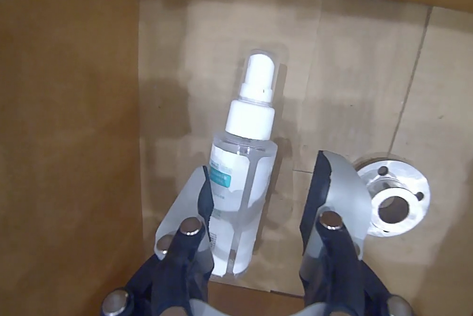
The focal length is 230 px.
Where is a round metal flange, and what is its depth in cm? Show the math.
Pixel: (400, 194)
Opposite edges: (390, 159), (402, 233)
Apparent size = sqrt((402 - 390)^2 + (233 - 159)^2) = 75 px
Physical size ≈ 4.9 cm
Distance from the camera = focal length * physical size / apparent size = 230 * 4.9 / 75 = 15.0 cm
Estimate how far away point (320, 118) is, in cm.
14.5
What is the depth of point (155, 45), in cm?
14.4
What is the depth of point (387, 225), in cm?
14.4
